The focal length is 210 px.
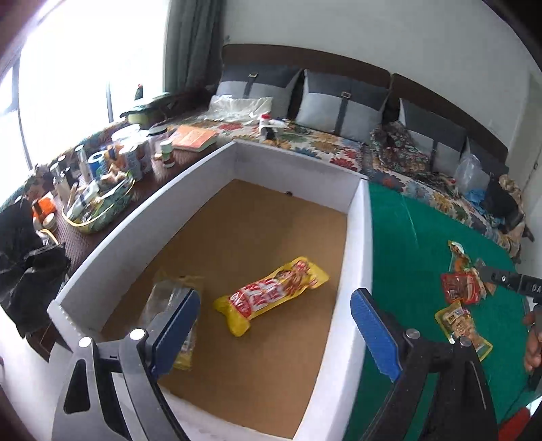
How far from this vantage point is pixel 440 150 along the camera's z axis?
0.950m

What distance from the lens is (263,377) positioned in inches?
8.21

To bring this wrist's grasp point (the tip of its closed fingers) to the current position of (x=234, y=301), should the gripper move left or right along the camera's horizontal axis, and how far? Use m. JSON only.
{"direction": "left", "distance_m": 0.050}

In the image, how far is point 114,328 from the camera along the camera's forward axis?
207 mm

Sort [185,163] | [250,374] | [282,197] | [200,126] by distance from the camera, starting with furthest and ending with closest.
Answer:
[200,126] > [185,163] > [282,197] > [250,374]

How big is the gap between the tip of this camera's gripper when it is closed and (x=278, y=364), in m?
0.158

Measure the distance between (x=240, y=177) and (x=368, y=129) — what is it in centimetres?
98.7

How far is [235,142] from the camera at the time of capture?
0.438 m

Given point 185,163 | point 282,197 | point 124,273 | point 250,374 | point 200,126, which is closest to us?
point 250,374

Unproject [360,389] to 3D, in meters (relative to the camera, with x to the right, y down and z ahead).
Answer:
(0.117, 0.209, 0.202)

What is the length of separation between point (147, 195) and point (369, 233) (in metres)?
0.593

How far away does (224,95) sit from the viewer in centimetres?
114.4

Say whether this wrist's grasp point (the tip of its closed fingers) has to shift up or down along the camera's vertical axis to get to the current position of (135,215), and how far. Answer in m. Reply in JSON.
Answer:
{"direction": "up", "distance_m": 0.060}

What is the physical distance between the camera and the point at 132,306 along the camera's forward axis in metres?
0.240

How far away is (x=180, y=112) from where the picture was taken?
1189mm

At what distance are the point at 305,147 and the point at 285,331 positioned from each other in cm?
84.0

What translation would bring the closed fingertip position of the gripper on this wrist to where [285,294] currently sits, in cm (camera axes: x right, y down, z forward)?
(1.6, 5.0, 14.7)

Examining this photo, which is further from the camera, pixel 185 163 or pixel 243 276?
pixel 185 163

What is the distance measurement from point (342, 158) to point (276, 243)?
695 mm

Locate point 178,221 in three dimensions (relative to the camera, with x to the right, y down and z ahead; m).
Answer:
(-0.172, -0.021, 0.347)

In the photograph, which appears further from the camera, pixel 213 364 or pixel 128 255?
pixel 128 255

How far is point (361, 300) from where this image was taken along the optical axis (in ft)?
0.308

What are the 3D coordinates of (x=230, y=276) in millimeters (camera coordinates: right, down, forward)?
(-65, 65, 306)

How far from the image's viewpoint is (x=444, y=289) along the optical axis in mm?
329

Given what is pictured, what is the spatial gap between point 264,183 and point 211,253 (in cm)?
22.7

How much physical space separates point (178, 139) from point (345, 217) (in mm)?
763

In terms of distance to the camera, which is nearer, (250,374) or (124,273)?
(250,374)
